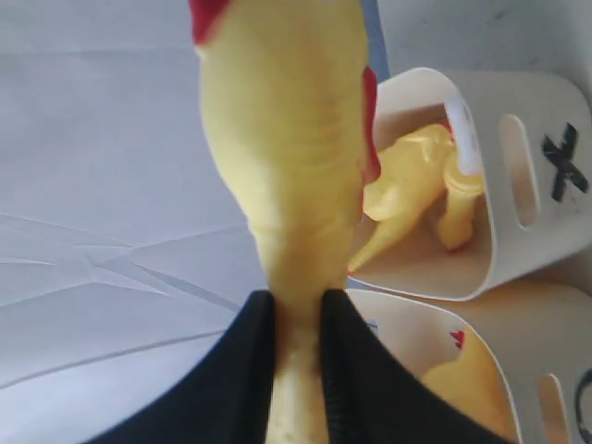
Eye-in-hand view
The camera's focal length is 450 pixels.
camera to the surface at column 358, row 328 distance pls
3.7 inches.

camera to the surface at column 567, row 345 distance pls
13.7 inches.

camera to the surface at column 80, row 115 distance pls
22.0 inches.

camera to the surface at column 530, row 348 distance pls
13.1 inches.

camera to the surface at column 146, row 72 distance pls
23.2 inches.

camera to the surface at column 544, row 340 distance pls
13.4 inches.

